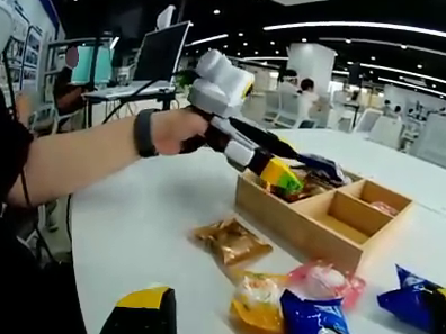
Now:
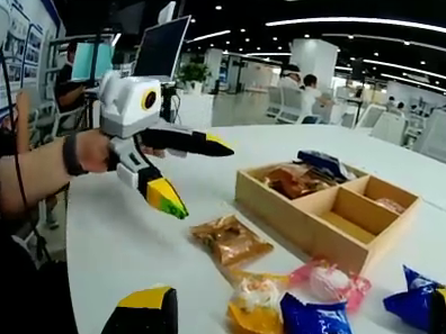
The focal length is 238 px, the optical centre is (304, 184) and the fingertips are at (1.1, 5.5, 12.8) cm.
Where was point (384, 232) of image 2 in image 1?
[378, 233]
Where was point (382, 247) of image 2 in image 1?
[376, 248]
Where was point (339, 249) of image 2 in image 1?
[334, 249]
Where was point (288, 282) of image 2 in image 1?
[287, 281]
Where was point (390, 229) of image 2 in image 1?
[383, 231]
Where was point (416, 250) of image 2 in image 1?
[409, 250]
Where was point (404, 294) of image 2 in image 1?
[397, 291]
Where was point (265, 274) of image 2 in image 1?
[266, 273]
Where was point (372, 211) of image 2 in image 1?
[367, 214]
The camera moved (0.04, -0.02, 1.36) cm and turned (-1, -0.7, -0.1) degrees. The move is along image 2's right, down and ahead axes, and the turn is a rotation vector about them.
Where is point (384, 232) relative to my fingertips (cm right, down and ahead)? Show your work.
Match in image 1: (378, 233)
Lens distortion: small
Corrected for the turn = (378, 233) rotated by (1, 0.7, 0.1) degrees = (381, 229)
Parallax in x = 381 - 384 = -3 px, too small to triangulate
Depth ~ 23.6 cm
Right of the camera ~ 8.4 cm
Down from the camera ~ 5.0 cm
Offset = (right, down, depth) - fingertips = (8.4, 5.0, 23.6) - (1.1, 5.5, 12.8) = (7.3, -0.5, 10.8) cm
Between the fingers? no
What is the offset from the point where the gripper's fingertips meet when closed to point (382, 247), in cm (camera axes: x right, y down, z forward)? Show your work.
Match in image 1: (376, 248)
Lens distortion: small
Corrected for the turn = (376, 248) rotated by (1, 0.7, 0.1) degrees = (379, 244)
Parallax in x = 379 - 382 = -3 px, too small to triangulate
Depth ~ 25.5 cm
Right of the camera ~ 9.0 cm
Down from the camera ~ 7.2 cm
Offset = (right, down, depth) - fingertips = (9.0, 7.2, 25.5) - (1.1, 5.5, 12.8) = (7.9, 1.7, 12.7) cm
Between the fingers? no
